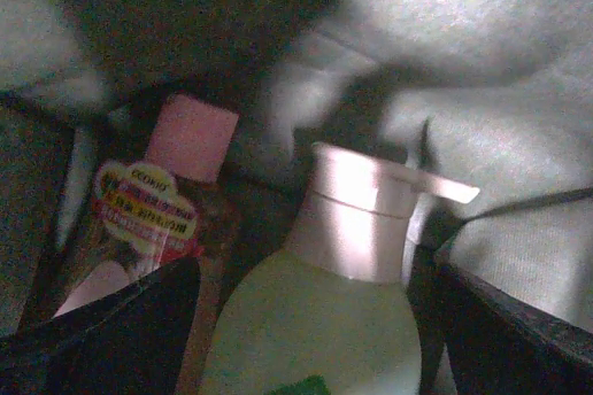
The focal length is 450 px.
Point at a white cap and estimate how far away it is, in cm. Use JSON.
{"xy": [351, 217], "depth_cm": 16.3}
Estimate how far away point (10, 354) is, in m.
0.069
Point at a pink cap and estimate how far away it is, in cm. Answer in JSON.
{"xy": [192, 138], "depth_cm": 17.7}
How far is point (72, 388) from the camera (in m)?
0.077
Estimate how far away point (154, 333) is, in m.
0.113
